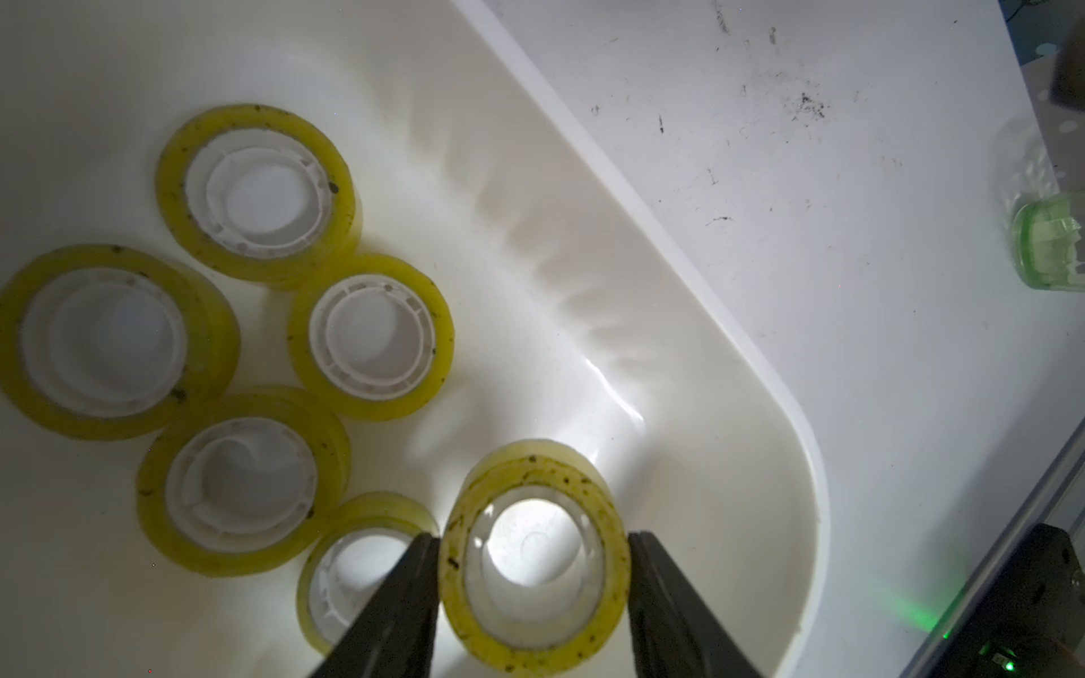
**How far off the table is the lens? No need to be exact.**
14 cm

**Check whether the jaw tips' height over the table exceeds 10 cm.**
No

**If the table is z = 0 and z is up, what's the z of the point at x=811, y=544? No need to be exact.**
6 cm

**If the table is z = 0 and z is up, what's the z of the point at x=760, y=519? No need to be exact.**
5 cm

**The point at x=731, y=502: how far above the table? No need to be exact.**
4 cm

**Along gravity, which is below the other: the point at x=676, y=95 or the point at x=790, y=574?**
The point at x=676, y=95

